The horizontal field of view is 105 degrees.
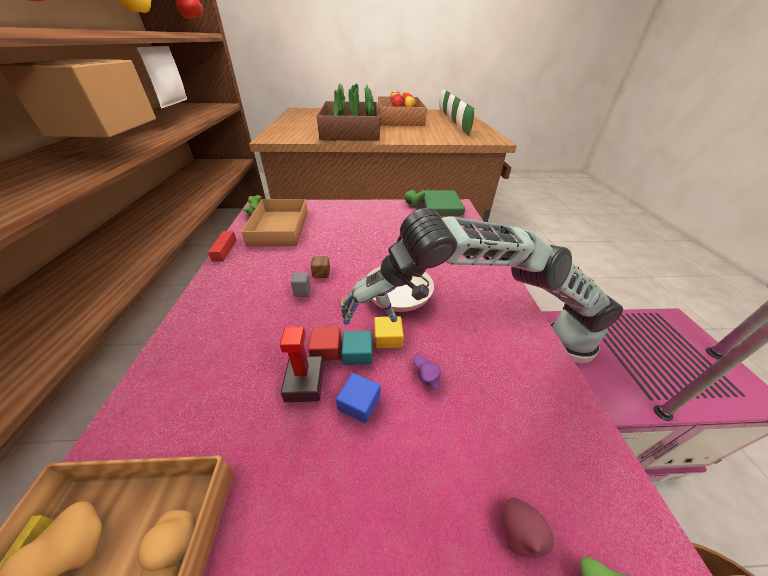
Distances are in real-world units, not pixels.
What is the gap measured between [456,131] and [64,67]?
2630 mm

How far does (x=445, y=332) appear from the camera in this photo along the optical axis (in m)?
1.013

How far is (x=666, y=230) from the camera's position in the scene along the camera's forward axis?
3.230 meters

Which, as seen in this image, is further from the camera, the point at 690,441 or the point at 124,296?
the point at 124,296

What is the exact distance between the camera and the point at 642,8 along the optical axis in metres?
3.391

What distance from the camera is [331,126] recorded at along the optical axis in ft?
7.810

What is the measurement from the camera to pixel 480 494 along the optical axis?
0.654 meters

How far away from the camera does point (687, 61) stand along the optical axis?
3.084m

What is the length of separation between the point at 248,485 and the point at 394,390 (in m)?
0.407

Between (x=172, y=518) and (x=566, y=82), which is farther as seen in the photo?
(x=566, y=82)

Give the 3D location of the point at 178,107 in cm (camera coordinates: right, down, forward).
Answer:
(-179.2, -157.4, 257.8)

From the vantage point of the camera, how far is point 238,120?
2867 millimetres

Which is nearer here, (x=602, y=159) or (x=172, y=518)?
(x=172, y=518)

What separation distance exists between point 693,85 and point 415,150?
3109 millimetres

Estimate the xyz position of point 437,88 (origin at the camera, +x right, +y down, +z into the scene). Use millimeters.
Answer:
(686, -2558, 3790)

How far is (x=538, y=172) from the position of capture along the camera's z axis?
4.560 meters

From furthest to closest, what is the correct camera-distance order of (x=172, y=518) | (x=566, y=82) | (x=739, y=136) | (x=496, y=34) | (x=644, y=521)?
(x=566, y=82) > (x=496, y=34) > (x=739, y=136) > (x=644, y=521) > (x=172, y=518)

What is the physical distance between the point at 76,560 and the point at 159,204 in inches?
92.85

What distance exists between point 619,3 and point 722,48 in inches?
48.87

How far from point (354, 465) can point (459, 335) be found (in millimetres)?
517

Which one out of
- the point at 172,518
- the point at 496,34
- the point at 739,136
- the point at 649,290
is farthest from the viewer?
the point at 496,34

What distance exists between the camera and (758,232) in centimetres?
254.8

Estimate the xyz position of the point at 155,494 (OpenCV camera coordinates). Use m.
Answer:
(-0.491, 0.444, 0.635)
